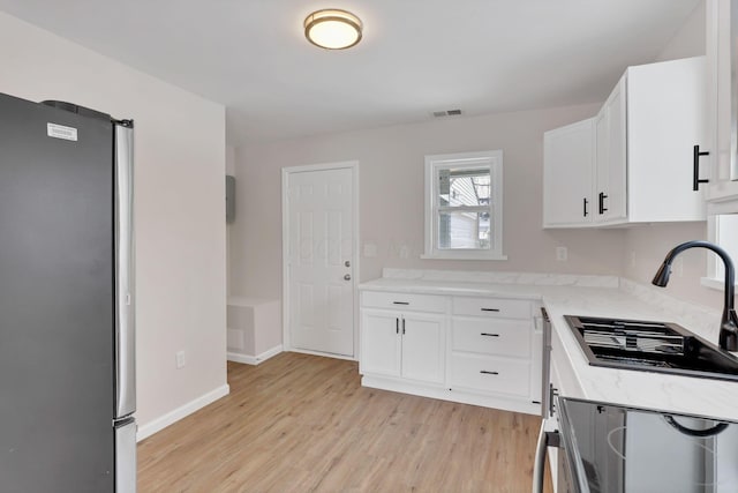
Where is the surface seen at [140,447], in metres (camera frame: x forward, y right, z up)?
(2.34, -1.43, -1.25)

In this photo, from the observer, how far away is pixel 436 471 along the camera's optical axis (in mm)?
2105

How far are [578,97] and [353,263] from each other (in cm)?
248

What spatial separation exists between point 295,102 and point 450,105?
1.29 meters

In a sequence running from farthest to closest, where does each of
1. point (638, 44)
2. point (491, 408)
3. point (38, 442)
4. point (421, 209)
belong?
point (421, 209) > point (491, 408) > point (638, 44) > point (38, 442)

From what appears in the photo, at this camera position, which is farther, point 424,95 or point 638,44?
point 424,95

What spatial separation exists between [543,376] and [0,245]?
2685 millimetres

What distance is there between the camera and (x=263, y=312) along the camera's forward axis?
3.99 meters

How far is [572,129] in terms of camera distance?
8.75 feet

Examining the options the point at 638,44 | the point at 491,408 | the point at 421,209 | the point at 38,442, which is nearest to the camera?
the point at 38,442

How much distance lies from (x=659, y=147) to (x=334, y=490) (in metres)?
2.26

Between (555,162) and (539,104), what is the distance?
610 mm

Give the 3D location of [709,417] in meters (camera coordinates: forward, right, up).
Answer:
(0.86, 0.79, -0.39)

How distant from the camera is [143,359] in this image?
2455mm

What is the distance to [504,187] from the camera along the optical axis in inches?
133

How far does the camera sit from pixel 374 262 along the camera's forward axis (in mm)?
3873

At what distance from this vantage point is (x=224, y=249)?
10.3 ft

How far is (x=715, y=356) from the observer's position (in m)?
1.29

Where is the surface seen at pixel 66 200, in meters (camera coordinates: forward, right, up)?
(1.17, -0.94, 0.14)

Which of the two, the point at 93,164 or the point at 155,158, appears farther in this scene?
the point at 155,158

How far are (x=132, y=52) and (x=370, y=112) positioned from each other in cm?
181

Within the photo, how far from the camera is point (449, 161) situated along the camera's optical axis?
3.55m
